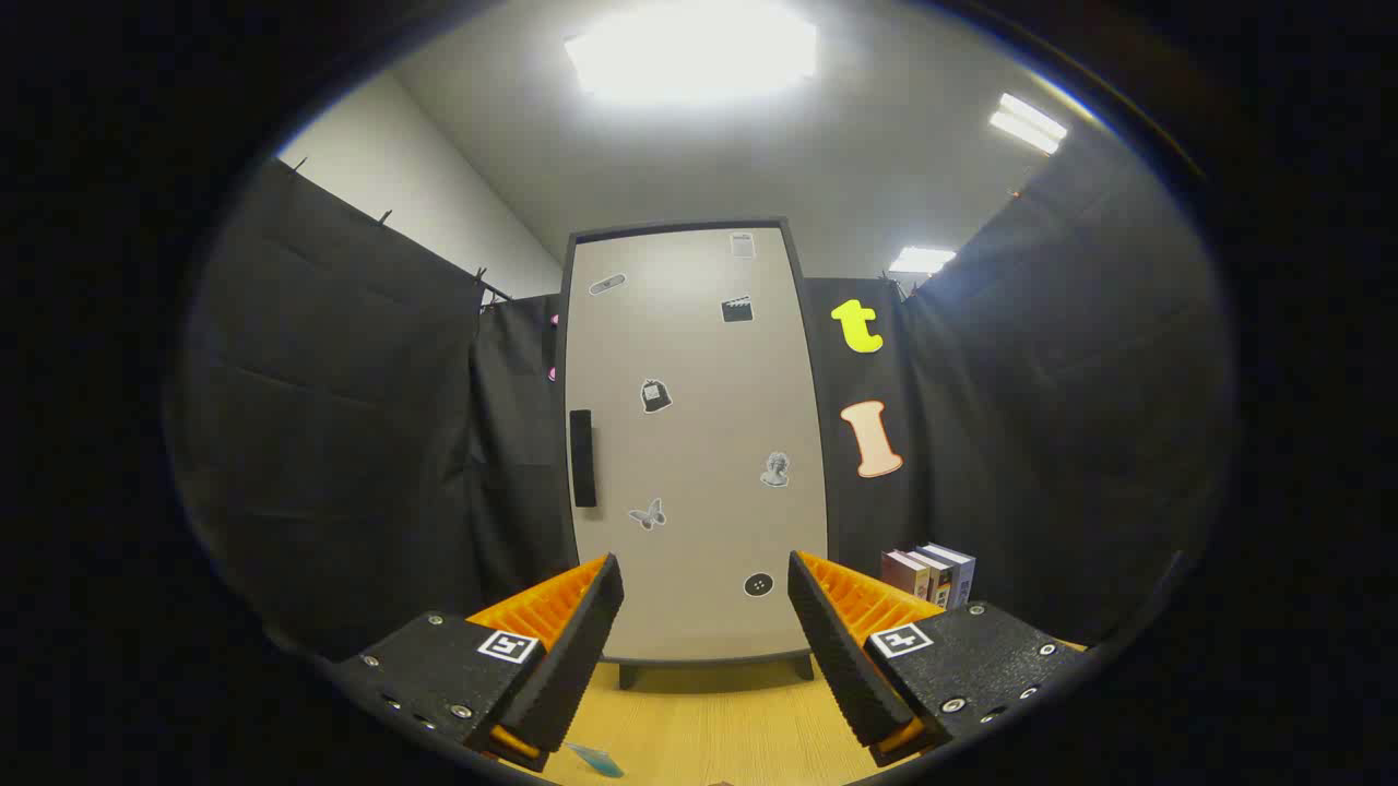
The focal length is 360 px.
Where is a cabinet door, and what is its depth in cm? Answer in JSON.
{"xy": [699, 437], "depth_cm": 45.7}
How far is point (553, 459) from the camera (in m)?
0.984
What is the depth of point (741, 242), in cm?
51.1
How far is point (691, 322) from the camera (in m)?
0.484
